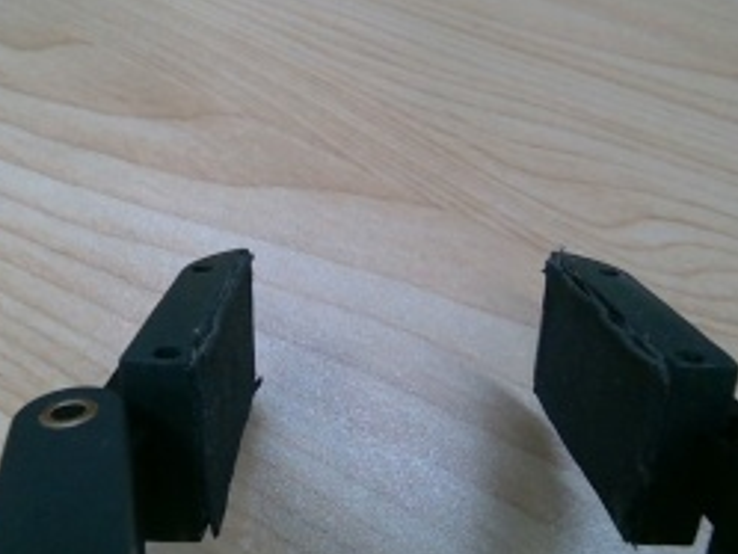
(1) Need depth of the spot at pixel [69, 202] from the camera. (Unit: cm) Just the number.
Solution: 13.6
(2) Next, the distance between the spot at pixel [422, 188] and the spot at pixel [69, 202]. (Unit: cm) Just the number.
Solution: 7.7
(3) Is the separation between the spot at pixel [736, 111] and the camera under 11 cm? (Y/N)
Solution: N
